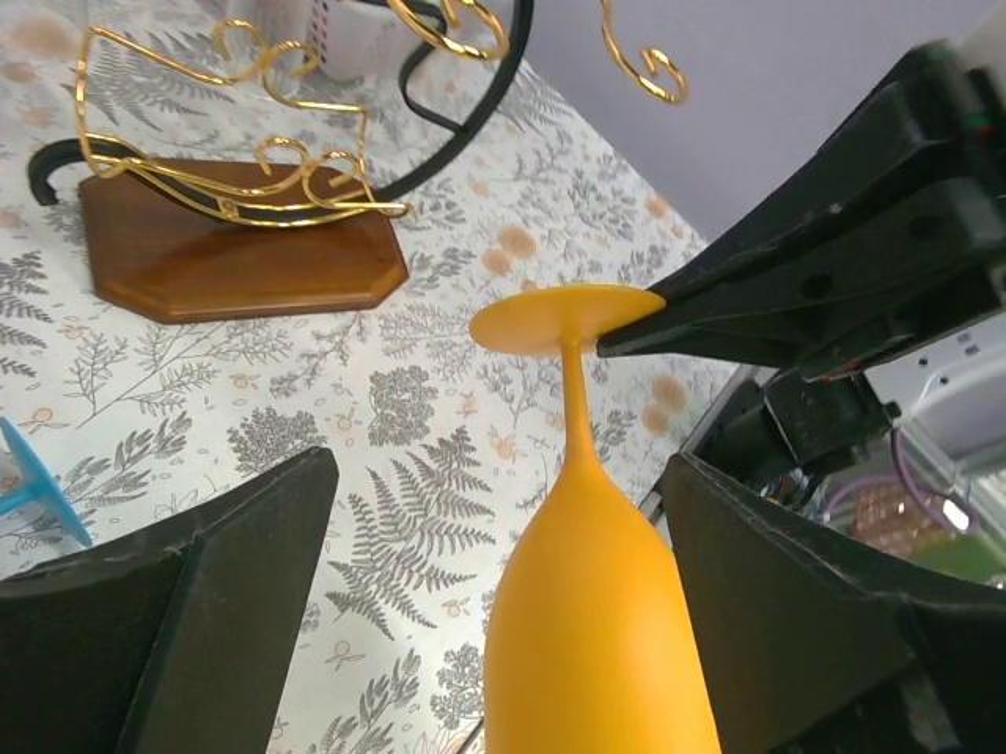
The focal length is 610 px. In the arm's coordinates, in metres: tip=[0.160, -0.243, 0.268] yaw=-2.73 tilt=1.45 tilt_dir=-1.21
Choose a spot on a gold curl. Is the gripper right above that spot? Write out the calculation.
Gold curl: pixel (428, 35)
Going straight down, the gripper lands at: (301, 637)
Offset right in the picture ~ -0.032 m (measured parallel to the ground, though from here the point appears right of the landing spot)
Offset up in the picture ~ 0.150 m
Picture right, in the arm's axes = (cos(yaw), sin(yaw)) = (cos(-2.73), sin(-2.73)) = (-0.916, -0.400)
Picture up, in the arm's axes = (-sin(yaw), cos(yaw)) = (0.400, -0.916)
Move = offset right * picture right + offset up * picture up = -0.032 * (-0.916, -0.400) + 0.150 * (0.400, -0.916) = (0.089, -0.125) m
Target = tip + move = (0.160, -0.243) + (0.089, -0.125) = (0.249, -0.368) m
Distance to move = sqrt(0.089**2 + (-0.125)**2) = 0.153 m
Lined up (within 0.02 m)? 0.153 >= 0.02, so no
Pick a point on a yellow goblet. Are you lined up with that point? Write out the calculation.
Yellow goblet: pixel (591, 655)
Going straight down, the gripper lands at: (301, 637)
Offset right in the picture ~ 0.042 m
Offset up in the picture ~ -0.038 m
Picture right, in the arm's axes = (cos(yaw), sin(yaw)) = (cos(-2.73), sin(-2.73)) = (-0.916, -0.400)
Picture up, in the arm's axes = (-sin(yaw), cos(yaw)) = (0.400, -0.916)
Move = offset right * picture right + offset up * picture up = 0.042 * (-0.916, -0.400) + (-0.038) * (0.400, -0.916) = (-0.054, 0.018) m
Target = tip + move = (0.160, -0.243) + (-0.054, 0.018) = (0.106, -0.225) m
Distance to move = sqrt((-0.054)**2 + 0.018**2) = 0.057 m
Lined up (within 0.02 m)? 0.057 >= 0.02, so no
